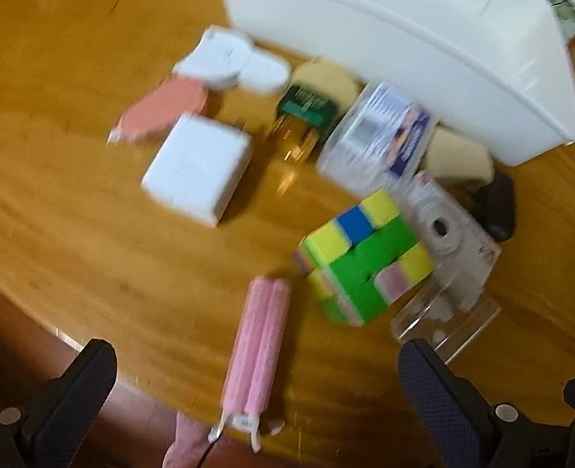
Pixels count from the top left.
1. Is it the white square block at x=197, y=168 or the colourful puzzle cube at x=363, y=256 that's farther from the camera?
the white square block
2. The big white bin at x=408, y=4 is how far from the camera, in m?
about 0.311 meters
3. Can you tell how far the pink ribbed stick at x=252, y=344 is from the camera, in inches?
about 7.4 inches
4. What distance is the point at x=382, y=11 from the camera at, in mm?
about 176 millimeters
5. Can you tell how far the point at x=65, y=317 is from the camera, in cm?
about 20.7 centimeters
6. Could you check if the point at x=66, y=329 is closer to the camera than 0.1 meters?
no
